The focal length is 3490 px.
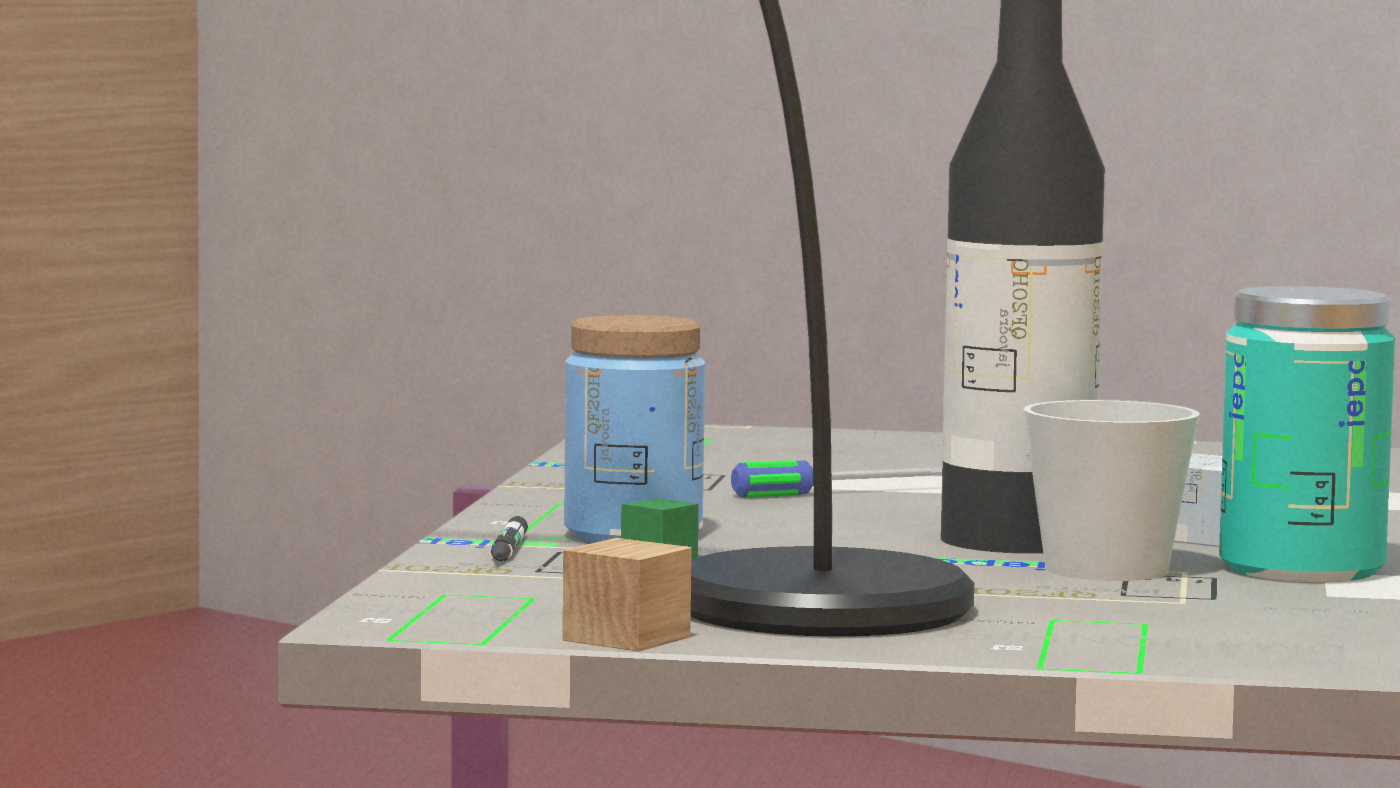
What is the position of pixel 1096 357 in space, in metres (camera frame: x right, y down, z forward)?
(0.194, -0.018, 1.708)

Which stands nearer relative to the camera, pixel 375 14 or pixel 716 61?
pixel 716 61

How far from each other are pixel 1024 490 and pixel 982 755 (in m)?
2.820

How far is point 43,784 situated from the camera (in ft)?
13.935

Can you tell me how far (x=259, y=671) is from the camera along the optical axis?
16.203ft

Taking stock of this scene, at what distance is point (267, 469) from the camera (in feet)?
17.376

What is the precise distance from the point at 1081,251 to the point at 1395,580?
0.217 m

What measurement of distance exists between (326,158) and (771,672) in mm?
3801

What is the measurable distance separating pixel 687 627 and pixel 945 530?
284mm

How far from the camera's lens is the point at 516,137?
4.907 metres

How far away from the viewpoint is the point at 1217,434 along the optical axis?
4.208 metres

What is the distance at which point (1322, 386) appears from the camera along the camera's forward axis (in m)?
1.611

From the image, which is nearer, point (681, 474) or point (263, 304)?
point (681, 474)

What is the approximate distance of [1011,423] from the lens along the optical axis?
5.542 feet

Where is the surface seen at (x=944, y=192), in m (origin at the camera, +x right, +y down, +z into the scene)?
(0.311, -0.256, 4.438)

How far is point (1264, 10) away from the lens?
4117 mm

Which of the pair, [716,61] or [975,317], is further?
[716,61]

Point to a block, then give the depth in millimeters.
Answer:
[626, 594], 1441 millimeters
